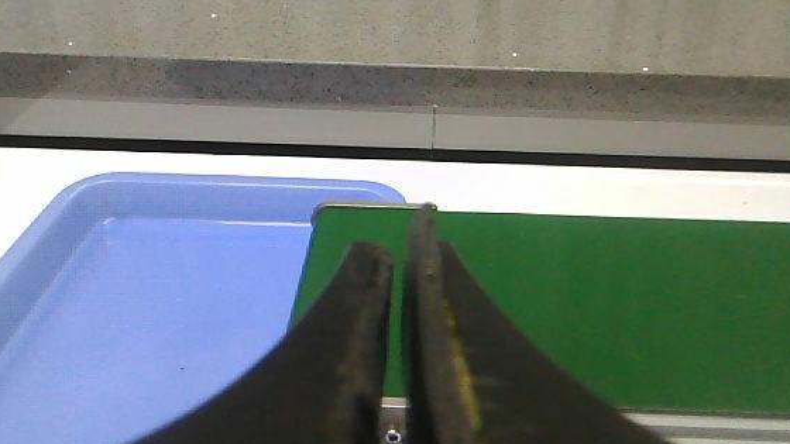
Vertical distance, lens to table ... 315 millimetres
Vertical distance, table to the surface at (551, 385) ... 260 millimetres
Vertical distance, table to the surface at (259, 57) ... 93 millimetres
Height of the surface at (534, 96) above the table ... 69 millimetres
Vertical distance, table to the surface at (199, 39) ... 94 millimetres
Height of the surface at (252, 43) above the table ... 95 millimetres
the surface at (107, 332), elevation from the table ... 0 millimetres
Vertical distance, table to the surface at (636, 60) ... 93 millimetres
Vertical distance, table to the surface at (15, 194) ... 0 millimetres
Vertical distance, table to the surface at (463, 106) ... 56 millimetres
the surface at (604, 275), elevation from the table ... 67 millimetres
